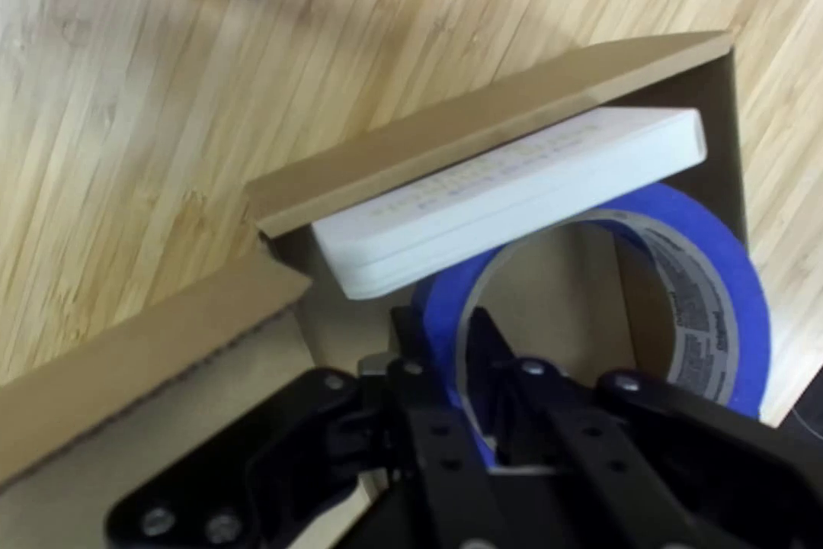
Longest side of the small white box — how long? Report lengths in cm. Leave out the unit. 9.5
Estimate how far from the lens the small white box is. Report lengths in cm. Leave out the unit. 13.5
